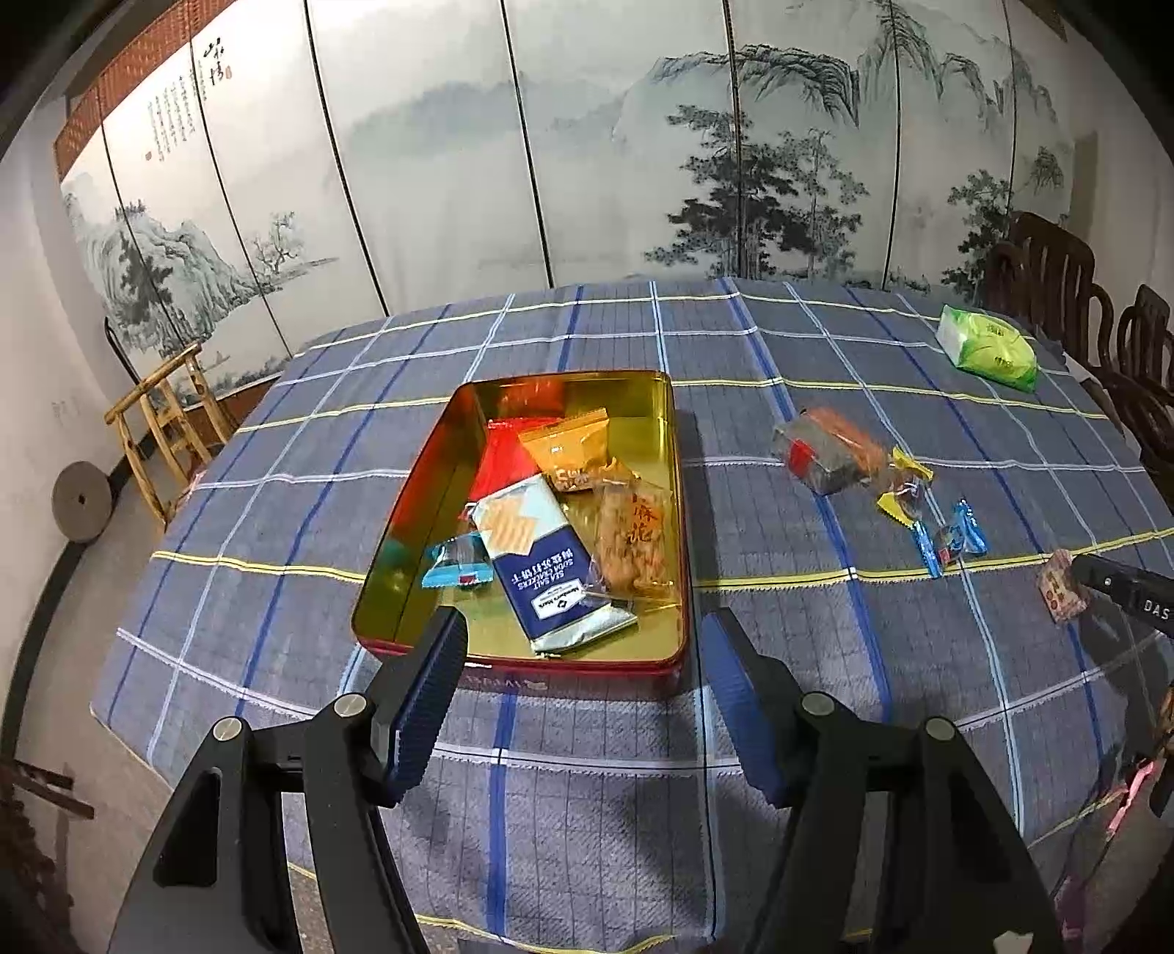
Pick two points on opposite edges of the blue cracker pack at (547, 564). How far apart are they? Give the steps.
Real size ≈ 5.3 cm
Endpoints: (502, 587), (584, 547)
Size in pixels = √((584 - 502)² + (587 - 547)²) = 91 px
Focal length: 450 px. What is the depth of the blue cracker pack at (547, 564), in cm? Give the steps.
Distance from the camera = focal length × real size / size in pixels = 450 × 5.3 / 91 = 26.2 cm
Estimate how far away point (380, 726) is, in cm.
6.7
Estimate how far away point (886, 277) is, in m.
0.997
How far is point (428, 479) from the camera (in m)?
0.311
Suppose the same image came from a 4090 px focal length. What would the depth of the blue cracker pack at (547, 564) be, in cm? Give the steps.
Distance from the camera = focal length × real size / size in pixels = 4090 × 5.3 / 91 = 238.2 cm
